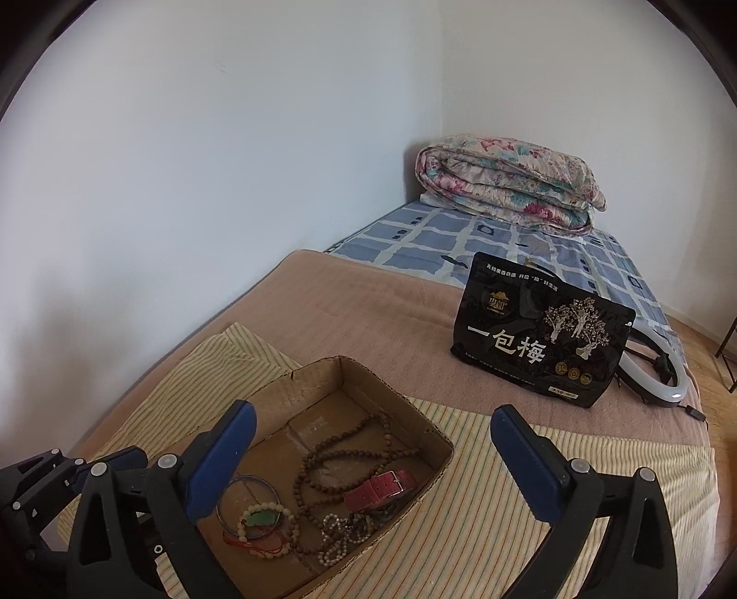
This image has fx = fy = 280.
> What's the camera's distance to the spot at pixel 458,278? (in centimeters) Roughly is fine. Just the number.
58
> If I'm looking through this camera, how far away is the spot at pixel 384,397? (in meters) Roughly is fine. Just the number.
0.28
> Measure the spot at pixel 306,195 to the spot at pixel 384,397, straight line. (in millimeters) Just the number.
501
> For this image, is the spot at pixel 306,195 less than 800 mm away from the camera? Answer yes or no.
yes
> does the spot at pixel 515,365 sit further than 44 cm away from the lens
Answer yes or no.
no
